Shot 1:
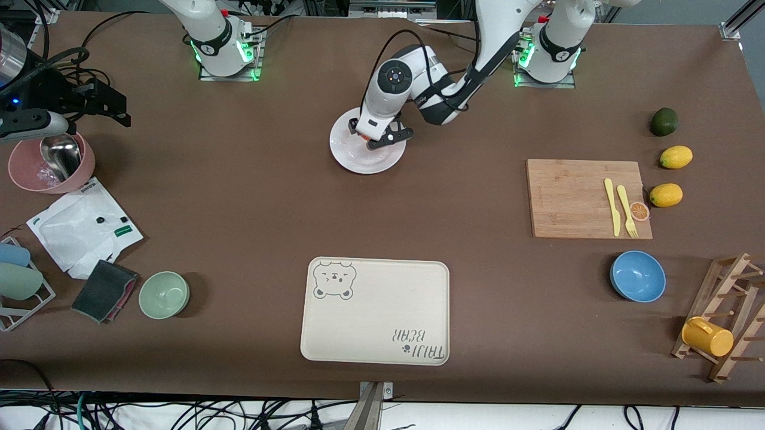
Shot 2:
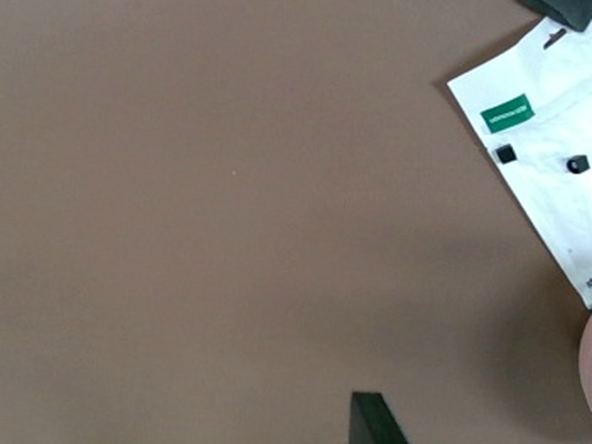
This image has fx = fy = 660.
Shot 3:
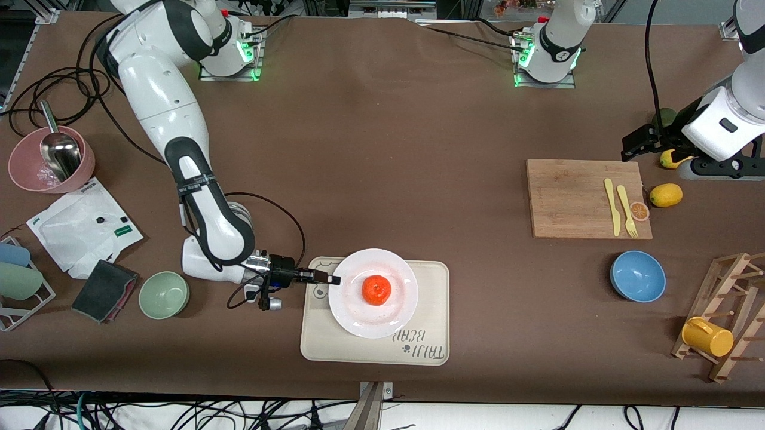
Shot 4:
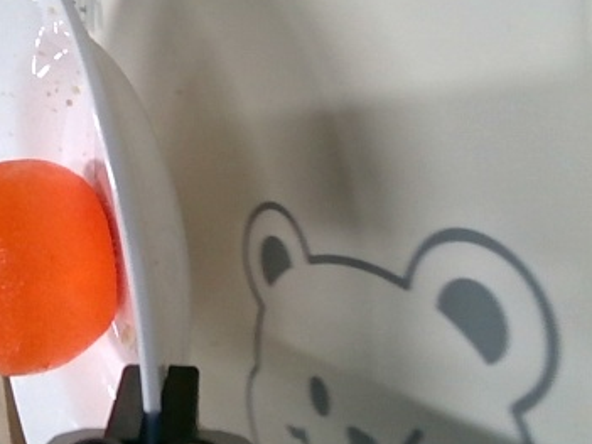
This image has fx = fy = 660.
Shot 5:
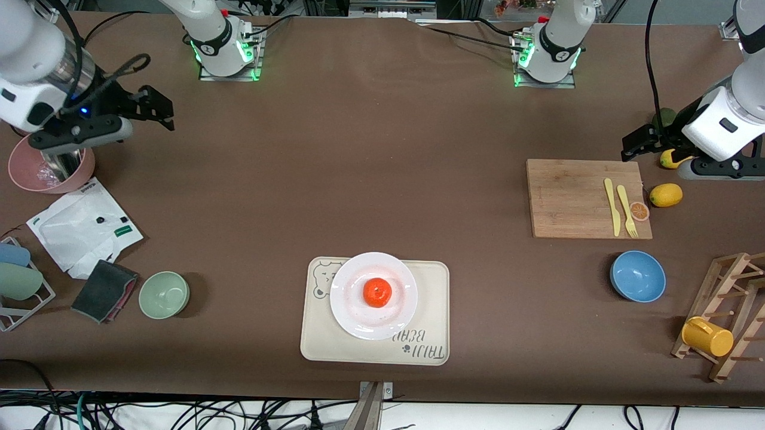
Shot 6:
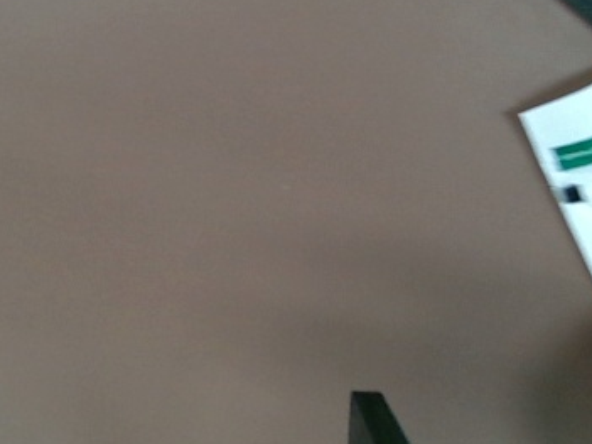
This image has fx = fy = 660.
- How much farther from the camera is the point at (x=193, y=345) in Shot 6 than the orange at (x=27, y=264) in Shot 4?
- 430 mm
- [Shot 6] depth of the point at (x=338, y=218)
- 594 mm
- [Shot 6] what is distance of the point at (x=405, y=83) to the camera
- 565 mm
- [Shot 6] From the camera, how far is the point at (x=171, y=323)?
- 610 mm
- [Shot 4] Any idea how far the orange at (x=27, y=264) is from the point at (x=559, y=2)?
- 153 mm
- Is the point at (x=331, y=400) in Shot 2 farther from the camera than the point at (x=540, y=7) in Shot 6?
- yes
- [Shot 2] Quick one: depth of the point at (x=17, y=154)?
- 587 mm
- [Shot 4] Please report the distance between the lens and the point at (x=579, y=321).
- 116 mm
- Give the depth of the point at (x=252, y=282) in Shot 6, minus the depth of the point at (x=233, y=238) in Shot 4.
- 393 mm
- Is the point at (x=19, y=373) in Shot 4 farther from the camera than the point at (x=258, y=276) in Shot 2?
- no
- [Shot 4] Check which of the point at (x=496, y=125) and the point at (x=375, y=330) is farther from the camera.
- the point at (x=375, y=330)
